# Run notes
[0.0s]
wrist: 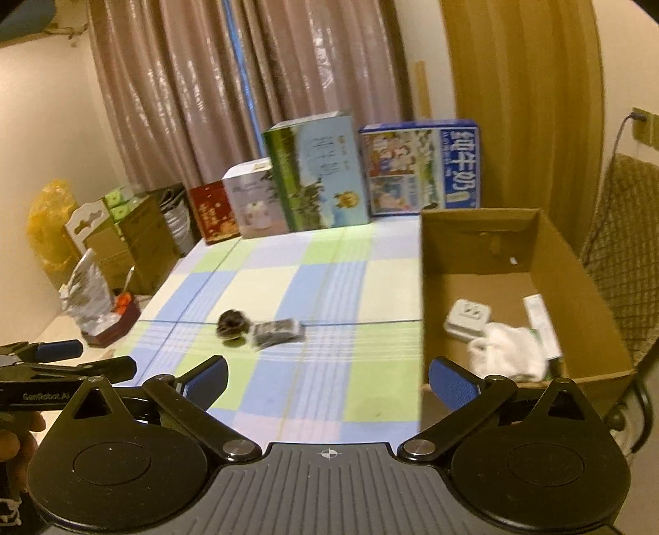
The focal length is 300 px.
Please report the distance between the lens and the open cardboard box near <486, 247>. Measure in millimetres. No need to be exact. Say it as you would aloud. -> Four hundred seventy-three millimetres.
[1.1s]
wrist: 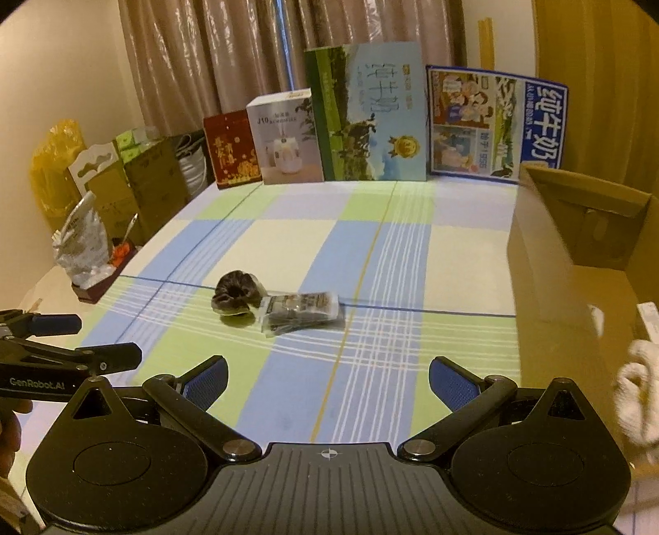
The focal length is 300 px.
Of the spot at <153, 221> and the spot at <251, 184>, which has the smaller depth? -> The spot at <251, 184>.
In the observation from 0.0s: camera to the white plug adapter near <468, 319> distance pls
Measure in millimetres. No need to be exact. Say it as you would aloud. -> Three hundred ninety-nine millimetres.
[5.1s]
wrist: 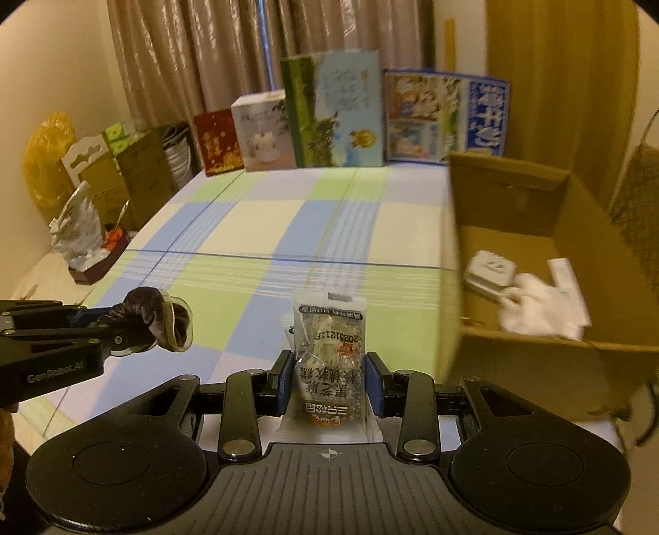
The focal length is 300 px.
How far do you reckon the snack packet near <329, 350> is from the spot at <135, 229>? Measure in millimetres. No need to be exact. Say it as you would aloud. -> One thousand three hundred forty-seven millimetres.
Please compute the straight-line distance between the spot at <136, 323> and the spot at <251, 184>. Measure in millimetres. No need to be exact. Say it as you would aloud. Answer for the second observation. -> Four hundred two millimetres.
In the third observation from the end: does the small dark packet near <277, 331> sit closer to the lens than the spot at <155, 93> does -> Yes.
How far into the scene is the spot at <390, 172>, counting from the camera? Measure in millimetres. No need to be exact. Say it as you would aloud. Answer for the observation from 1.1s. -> Five hundred fifty-three millimetres.
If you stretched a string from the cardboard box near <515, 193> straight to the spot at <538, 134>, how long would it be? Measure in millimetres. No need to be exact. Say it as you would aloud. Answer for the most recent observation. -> Four hundred thirteen millimetres.
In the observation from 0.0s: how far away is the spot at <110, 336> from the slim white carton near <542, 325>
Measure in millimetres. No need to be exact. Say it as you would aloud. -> One thousand three hundred twenty-one millimetres.
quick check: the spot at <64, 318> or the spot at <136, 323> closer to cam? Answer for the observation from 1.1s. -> The spot at <64, 318>.
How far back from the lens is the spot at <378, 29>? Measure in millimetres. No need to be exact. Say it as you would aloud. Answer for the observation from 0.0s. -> One thousand seventy-nine millimetres.
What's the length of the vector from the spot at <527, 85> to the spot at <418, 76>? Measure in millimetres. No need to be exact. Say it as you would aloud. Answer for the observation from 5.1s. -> Three hundred millimetres.
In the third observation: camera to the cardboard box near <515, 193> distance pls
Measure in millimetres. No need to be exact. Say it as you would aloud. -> Four hundred millimetres.
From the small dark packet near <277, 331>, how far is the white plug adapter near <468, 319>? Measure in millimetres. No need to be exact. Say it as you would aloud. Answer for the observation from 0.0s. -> Two hundred eighty-six millimetres.
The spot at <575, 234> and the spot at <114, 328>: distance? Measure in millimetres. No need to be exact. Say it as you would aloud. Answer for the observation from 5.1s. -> Five hundred thirty-three millimetres.
